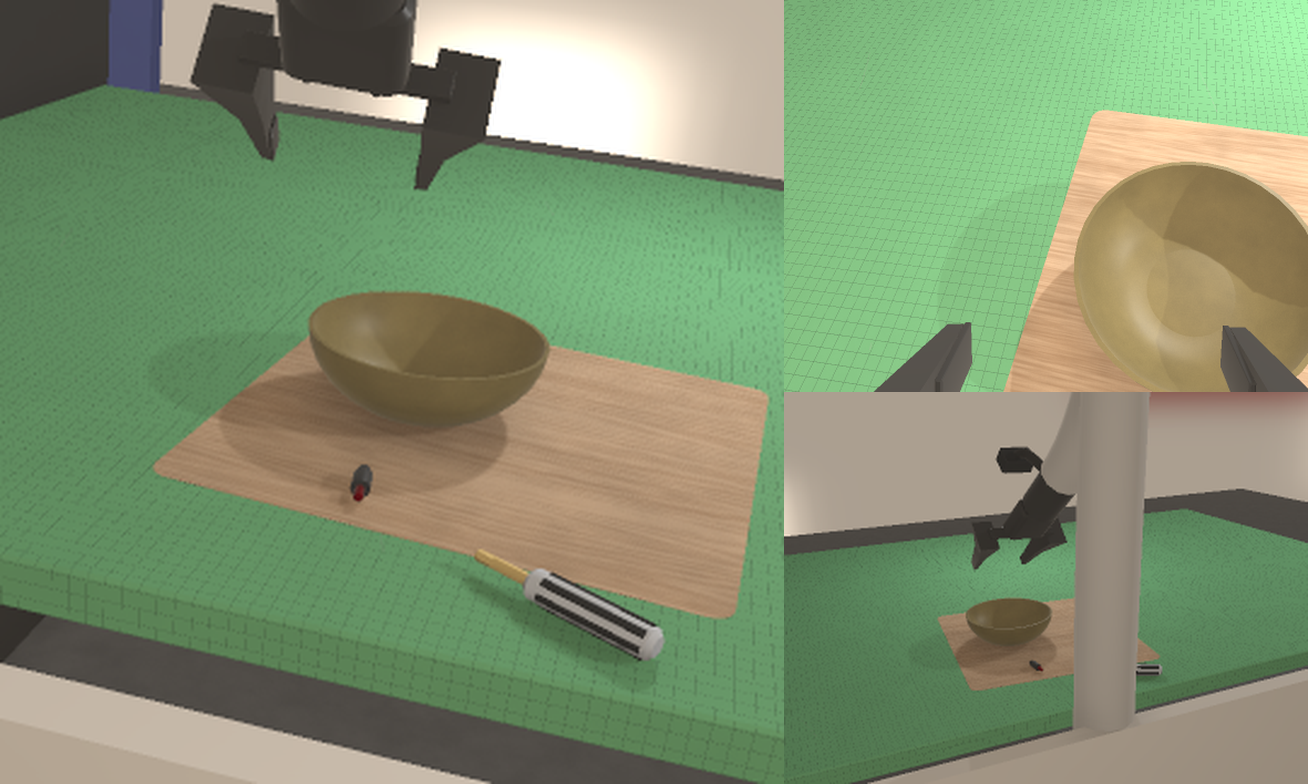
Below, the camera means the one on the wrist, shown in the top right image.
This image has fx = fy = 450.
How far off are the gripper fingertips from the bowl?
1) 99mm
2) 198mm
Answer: 2
